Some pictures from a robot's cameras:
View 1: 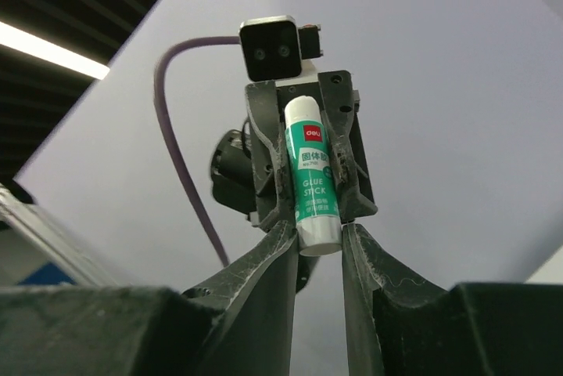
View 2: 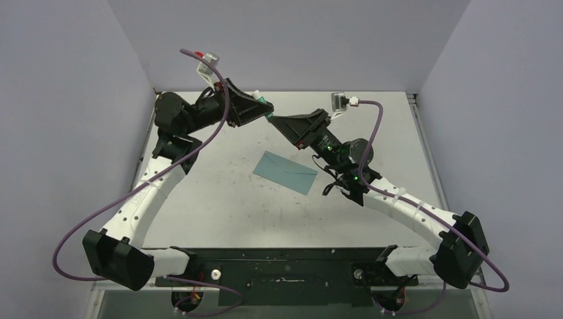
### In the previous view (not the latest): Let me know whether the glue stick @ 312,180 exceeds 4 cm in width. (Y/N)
N.

